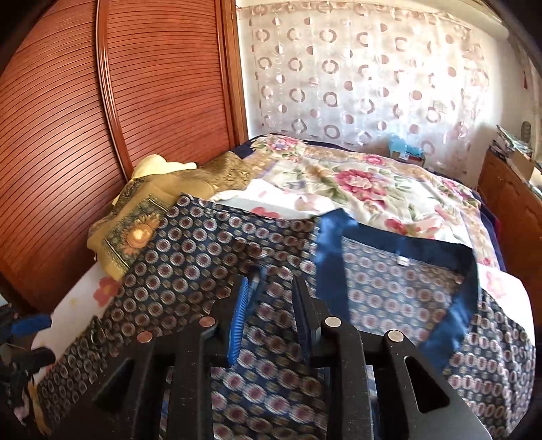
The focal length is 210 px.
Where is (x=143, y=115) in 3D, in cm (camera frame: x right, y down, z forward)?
(-50.2, -44.8, 61.9)

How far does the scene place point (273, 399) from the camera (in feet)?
0.392

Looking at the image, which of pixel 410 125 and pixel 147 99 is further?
pixel 410 125

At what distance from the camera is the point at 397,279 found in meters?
0.197

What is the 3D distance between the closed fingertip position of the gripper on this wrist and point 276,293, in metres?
0.066

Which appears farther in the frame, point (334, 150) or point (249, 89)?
point (249, 89)

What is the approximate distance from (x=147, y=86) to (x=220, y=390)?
0.937 m

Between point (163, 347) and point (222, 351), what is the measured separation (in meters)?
0.026

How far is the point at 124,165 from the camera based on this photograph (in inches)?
24.42

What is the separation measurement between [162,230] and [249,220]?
112 mm

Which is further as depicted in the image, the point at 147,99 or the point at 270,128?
the point at 270,128

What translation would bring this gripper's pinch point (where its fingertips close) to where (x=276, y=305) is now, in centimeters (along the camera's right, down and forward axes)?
(0.4, 3.2, 5.3)

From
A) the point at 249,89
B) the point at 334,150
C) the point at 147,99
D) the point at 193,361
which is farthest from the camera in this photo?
the point at 249,89

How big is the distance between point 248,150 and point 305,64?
1.083 m

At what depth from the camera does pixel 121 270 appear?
20.1cm

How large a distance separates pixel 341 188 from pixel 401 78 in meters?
1.244

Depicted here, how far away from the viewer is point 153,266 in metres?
0.207

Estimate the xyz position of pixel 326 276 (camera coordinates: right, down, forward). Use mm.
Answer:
(58, 48, 211)

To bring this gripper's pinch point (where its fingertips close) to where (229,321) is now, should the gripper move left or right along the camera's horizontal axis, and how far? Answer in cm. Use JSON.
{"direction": "left", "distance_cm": 2.0}

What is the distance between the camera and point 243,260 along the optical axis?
225 mm

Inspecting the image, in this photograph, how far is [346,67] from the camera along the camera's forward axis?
119.1 cm

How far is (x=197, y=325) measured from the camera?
7.9 centimetres

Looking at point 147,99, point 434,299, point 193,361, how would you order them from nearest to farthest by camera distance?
point 193,361 < point 434,299 < point 147,99

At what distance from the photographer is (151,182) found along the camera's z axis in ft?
0.926

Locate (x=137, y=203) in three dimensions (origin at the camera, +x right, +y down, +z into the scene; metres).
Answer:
(-0.184, -0.036, 0.243)

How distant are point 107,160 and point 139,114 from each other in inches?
8.42

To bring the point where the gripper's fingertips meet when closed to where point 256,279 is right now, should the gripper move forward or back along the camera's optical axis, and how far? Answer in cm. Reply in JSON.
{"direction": "forward", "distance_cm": 7.4}
